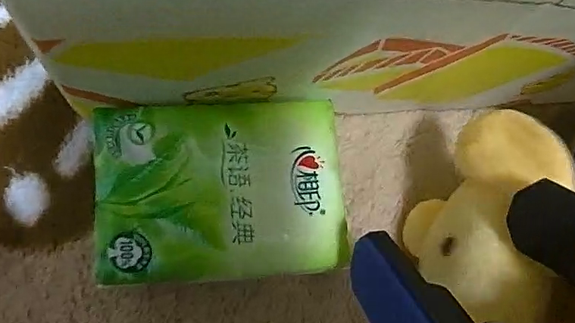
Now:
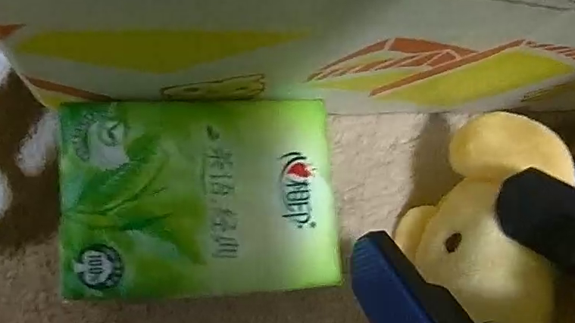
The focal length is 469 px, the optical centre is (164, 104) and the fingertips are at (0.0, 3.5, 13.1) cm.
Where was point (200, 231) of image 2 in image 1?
[221, 218]
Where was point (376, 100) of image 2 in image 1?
[381, 99]
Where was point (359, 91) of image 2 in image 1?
[363, 90]
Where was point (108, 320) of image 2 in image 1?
[141, 308]
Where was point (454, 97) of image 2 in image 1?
[454, 93]
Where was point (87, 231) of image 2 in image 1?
[119, 220]
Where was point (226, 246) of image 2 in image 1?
[244, 232]
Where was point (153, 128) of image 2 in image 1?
[177, 129]
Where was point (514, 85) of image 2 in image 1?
[508, 79]
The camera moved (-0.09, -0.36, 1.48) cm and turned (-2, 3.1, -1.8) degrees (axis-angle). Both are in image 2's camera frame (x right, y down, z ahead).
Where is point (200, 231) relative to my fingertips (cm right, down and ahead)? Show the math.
In image 1: (221, 218)
Lens distortion: small
Without the rotation = (221, 218) rotated by (2, -3.1, 1.8) degrees = (192, 202)
Disparity in y = 202 - 231 = -29 px
Pixels from centre = 202 - 104 = 98 px
Depth = (focal length × move down - pixels from centre × move ahead) / disparity = (469 × (-0.36) - 98 × 1.48) / (-29) = (-168.84 - 145.04) / (-29) = -313.88 / (-29) = 10.8 cm
Right of the camera = (x - centre x) × depth / focal length = (200 - 164) × 10.8 / 469 = 0.8 cm
Down from the camera = (y - centre y) × depth / focal length = (231 - 104) × 10.8 / 469 = 2.9 cm
Offset = (right, down, depth) - fingertips = (0.8, 2.9, 10.8) - (0.0, 3.5, 13.1) = (0.8, -0.6, -2.3) cm
Between the fingers? maybe
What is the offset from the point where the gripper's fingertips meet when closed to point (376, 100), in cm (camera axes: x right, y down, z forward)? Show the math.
In image 1: (381, 99)
Lens distortion: large, but it has little effect on this depth
Without the rotation = (381, 99) rotated by (2, -3.1, 1.8) degrees = (351, 89)
Disparity in x = 351 - 376 = -25 px
Pixels from centre = 351 - 164 = 187 px
Depth = (focal length × move right - pixels from centre × move ahead) / disparity = (469 × (-0.09) - 187 × 1.48) / (-25) = (-42.21 - 276.76) / (-25) = -318.97 / (-25) = 12.8 cm
Right of the camera ≈ 6.2 cm
Down from the camera ≈ -0.1 cm
Offset = (right, down, depth) - fingertips = (6.2, -0.1, 12.8) - (0.0, 3.5, 13.1) = (6.2, -3.6, -0.3) cm
Between the fingers? no
